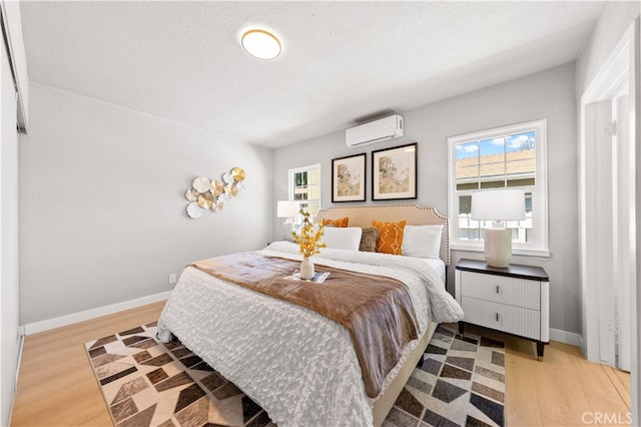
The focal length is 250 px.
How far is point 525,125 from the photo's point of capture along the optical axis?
2373 millimetres

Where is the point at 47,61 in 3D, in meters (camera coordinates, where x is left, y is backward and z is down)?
(2.37, -2.13, -1.32)

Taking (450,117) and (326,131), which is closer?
(450,117)

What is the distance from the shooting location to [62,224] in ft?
8.77

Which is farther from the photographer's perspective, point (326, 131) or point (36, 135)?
point (326, 131)

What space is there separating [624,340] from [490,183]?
154 cm

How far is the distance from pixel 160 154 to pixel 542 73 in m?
4.43

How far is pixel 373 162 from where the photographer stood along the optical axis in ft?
11.3

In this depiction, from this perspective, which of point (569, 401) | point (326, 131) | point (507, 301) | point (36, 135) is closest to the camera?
point (569, 401)

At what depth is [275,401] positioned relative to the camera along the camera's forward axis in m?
1.26

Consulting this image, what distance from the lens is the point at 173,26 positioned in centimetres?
175

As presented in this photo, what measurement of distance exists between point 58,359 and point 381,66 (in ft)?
12.2

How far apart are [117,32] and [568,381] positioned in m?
4.05

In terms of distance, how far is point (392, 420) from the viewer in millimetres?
1405

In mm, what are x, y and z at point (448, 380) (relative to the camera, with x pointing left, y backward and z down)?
(-899, -1729, 1175)

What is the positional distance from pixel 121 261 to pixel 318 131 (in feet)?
10.6

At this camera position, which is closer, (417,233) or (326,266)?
(326,266)

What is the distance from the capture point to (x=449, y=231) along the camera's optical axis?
108 inches

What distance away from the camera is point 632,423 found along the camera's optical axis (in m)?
1.16

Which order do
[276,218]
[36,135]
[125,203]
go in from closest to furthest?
1. [36,135]
2. [125,203]
3. [276,218]

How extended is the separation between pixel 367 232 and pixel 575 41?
2355 millimetres

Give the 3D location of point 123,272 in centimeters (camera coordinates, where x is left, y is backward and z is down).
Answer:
(246, -307, 73)

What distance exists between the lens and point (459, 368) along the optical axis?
1.86m
